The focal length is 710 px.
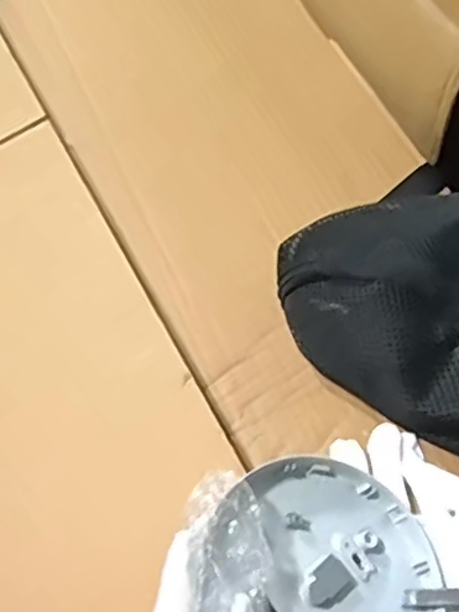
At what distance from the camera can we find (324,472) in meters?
0.388

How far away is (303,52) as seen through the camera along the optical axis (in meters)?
0.584

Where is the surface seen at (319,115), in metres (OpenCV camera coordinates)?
(0.072, -0.145, 0.553)

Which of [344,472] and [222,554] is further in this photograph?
[344,472]

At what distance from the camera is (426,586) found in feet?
1.217

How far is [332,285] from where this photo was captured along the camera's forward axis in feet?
1.382

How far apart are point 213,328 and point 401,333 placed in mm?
133

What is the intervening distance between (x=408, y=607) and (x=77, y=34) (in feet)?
1.711

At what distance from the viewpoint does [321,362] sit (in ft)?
1.448

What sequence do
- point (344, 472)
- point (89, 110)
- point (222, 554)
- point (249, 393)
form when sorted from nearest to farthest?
point (222, 554)
point (344, 472)
point (249, 393)
point (89, 110)

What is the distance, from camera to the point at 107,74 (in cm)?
61.1

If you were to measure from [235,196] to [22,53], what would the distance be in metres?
0.234

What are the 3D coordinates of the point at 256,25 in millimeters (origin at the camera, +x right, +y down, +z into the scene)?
(25, -232, 608)

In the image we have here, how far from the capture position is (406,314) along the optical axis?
401 millimetres

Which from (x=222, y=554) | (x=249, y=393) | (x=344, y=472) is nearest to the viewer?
(x=222, y=554)

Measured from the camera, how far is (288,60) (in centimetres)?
58.3

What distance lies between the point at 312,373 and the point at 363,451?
6.1cm

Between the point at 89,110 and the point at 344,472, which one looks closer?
the point at 344,472

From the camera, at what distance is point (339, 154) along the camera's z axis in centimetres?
53.1

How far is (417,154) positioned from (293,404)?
0.720ft

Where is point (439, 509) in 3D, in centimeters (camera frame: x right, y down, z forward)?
(11.8, 11.4, 38.4)

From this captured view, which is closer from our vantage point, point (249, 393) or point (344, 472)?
point (344, 472)

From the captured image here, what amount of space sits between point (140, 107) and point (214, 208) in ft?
0.398
